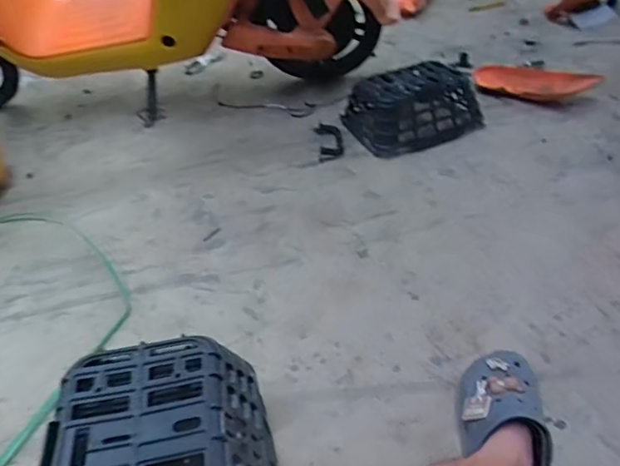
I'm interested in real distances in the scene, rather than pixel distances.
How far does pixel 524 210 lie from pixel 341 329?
0.596m

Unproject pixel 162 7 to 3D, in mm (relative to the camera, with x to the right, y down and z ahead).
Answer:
(-393, -600, 1372)

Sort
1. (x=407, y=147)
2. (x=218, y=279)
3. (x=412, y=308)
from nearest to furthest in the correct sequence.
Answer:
(x=412, y=308)
(x=218, y=279)
(x=407, y=147)

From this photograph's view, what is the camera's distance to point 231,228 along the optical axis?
3.843 feet

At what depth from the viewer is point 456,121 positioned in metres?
1.406

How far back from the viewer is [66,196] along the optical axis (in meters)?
1.330

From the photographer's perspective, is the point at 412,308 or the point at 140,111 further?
the point at 140,111

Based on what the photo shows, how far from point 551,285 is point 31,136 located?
1.522 meters

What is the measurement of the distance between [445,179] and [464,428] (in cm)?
69.4

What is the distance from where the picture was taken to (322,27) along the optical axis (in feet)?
4.578

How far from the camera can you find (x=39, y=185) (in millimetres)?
1383

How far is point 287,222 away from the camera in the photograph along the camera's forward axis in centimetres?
115.6

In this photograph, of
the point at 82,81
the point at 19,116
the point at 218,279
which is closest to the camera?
the point at 218,279

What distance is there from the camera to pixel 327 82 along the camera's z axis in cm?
167.7

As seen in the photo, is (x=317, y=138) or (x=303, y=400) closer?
(x=303, y=400)

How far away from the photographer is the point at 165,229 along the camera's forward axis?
1202mm

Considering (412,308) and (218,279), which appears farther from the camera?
(218,279)

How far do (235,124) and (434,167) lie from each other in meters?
0.582

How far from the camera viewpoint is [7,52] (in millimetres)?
1501

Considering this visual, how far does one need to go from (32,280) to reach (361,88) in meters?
0.941

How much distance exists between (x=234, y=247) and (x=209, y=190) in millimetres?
242

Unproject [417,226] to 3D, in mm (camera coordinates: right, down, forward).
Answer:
(236, -14, 1129)

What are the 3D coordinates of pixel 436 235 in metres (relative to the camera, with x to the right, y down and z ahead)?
(0.268, 0.004, 1.090)
